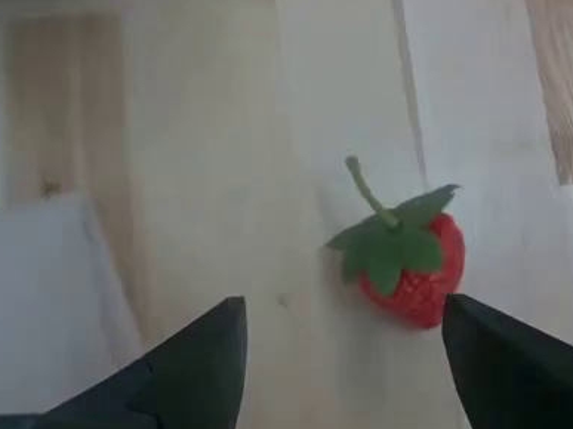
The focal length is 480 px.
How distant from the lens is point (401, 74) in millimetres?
162

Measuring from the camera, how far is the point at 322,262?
150mm

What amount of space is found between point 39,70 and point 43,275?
70 mm

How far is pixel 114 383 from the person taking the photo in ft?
0.217

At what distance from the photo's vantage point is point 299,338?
0.145 metres

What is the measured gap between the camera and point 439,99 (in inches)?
6.33

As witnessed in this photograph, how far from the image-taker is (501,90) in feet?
0.531

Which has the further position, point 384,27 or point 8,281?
point 384,27

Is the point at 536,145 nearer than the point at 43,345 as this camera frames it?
No

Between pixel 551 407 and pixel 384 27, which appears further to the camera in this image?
pixel 384 27

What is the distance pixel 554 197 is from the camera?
155 millimetres

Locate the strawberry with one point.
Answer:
[407,264]

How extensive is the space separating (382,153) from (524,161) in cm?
4.8

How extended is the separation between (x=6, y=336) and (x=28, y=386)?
0.015 metres

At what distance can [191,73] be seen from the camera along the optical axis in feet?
0.528

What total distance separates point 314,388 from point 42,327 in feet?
0.258

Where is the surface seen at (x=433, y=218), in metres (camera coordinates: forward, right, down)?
(0.142, 0.044, 0.001)

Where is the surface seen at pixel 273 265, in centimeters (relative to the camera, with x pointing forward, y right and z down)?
(14.9, -0.4, 1.6)
